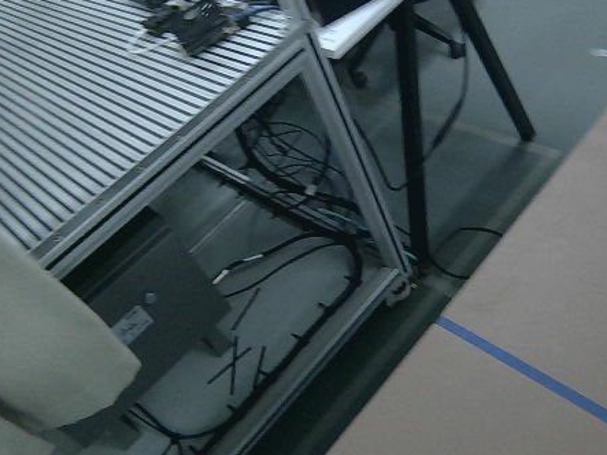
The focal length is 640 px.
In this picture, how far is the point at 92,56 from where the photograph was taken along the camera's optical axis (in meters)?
1.32

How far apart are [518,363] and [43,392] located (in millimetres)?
711

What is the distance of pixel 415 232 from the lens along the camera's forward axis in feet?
5.25

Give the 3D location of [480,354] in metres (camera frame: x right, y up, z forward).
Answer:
(0.152, -0.109, 0.541)

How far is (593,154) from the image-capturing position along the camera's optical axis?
2.086 ft

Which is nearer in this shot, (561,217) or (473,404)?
(473,404)

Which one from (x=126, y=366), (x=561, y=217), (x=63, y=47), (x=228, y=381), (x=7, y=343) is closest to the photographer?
(x=561, y=217)

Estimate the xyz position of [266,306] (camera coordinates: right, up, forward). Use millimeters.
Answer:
(-94, -203, 1652)

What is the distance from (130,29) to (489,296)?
1.05 m

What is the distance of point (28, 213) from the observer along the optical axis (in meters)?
1.02

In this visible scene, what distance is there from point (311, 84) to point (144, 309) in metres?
0.57

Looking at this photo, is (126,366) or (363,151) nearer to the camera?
(126,366)

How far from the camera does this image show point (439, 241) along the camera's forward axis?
1.69 meters

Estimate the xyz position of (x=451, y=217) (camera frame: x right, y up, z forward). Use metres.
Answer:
(0.409, 0.028, 1.734)

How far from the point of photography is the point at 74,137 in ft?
3.69

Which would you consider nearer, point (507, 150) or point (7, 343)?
point (7, 343)

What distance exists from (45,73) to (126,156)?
460mm

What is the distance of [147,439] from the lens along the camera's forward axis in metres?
1.53

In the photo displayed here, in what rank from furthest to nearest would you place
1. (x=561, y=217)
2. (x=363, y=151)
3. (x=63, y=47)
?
(x=63, y=47)
(x=363, y=151)
(x=561, y=217)

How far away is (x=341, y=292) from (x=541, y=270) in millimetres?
1033

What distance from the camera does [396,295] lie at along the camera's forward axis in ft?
5.26

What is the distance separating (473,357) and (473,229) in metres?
1.18

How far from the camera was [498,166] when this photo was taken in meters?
1.79
